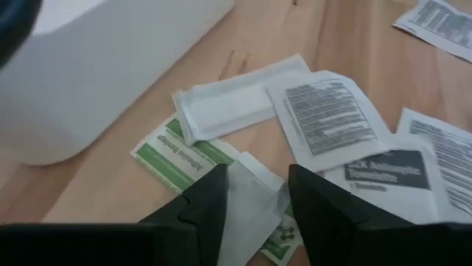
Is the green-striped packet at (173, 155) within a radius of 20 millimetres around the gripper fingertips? no
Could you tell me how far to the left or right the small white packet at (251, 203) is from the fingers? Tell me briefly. Approximately 4 millimetres left.
